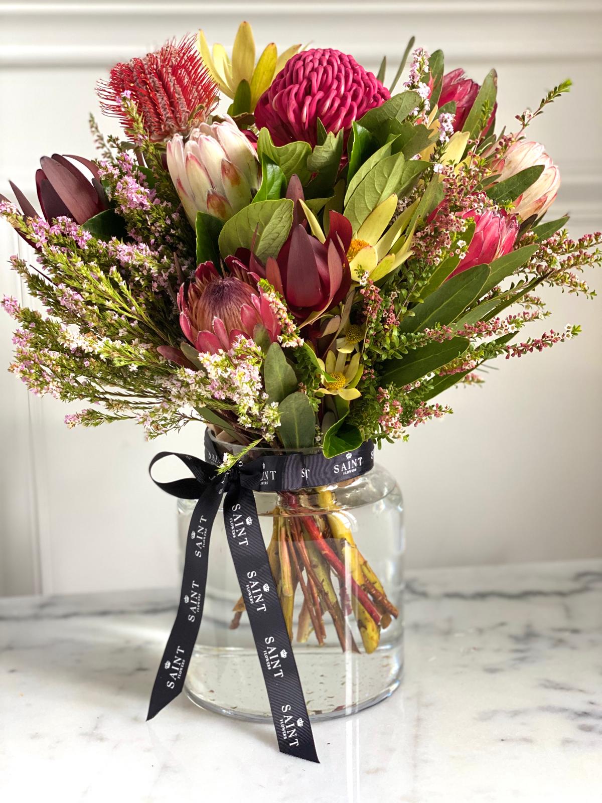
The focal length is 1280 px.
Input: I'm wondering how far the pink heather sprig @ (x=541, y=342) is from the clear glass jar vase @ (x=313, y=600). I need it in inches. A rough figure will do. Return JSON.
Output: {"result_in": 10}
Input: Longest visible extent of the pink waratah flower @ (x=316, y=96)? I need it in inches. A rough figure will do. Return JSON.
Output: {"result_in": 3}
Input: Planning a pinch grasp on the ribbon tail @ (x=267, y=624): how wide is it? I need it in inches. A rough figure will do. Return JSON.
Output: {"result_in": 1}
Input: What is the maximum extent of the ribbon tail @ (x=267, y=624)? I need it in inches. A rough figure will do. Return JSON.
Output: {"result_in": 8}
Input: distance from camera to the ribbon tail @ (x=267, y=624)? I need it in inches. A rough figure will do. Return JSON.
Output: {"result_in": 36}
